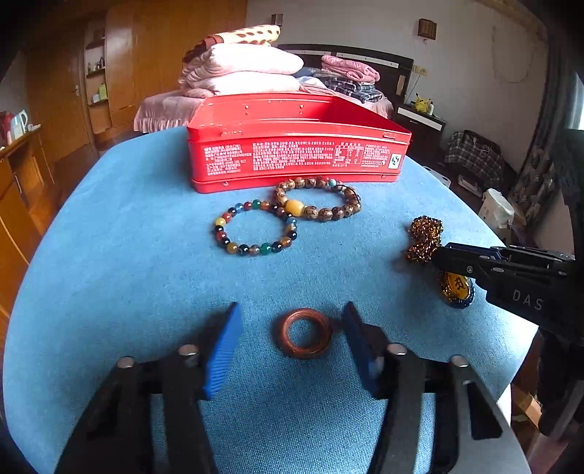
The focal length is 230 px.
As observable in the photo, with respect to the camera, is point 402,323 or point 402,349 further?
point 402,323

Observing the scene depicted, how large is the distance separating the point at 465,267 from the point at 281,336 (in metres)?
0.131

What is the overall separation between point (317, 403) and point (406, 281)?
0.347ft

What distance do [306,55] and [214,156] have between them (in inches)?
123.07

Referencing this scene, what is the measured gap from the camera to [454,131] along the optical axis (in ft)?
5.393

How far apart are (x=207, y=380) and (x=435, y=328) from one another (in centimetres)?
13.9

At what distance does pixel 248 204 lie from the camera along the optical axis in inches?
7.40

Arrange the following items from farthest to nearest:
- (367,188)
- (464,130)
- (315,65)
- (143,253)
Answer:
(315,65) → (464,130) → (367,188) → (143,253)

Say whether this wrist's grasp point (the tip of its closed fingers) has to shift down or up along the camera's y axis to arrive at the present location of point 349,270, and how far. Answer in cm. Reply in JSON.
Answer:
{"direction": "up", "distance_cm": 1.9}

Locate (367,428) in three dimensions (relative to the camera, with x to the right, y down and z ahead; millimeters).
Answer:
(38, 91, 81)

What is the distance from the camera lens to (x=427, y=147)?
1.679 metres

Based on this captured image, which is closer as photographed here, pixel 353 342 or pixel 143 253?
pixel 353 342

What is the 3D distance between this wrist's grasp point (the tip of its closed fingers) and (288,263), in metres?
0.033

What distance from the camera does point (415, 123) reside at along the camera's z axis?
5.308ft

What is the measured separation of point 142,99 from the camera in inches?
81.40

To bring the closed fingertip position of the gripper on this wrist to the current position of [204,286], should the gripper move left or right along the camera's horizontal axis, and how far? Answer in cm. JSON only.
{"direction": "left", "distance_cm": 5.6}

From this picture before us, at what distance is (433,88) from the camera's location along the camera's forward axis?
5.033 feet

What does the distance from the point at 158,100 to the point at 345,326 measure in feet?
6.403

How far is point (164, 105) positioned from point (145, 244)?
161.2 cm

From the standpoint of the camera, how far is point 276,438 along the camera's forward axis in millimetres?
77

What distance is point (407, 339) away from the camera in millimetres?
117

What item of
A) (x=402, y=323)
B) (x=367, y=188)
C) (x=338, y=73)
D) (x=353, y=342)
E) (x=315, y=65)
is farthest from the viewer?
(x=315, y=65)

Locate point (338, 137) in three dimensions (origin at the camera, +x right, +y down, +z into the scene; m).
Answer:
(0.046, -0.109, 0.198)

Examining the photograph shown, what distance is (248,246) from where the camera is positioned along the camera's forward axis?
162 mm

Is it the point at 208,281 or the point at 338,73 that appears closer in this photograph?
the point at 208,281

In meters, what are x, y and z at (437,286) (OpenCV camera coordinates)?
(0.113, 0.029, 0.147)

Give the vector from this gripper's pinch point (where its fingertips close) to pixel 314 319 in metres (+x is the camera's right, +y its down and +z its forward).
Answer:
(0.013, 0.005, -0.009)
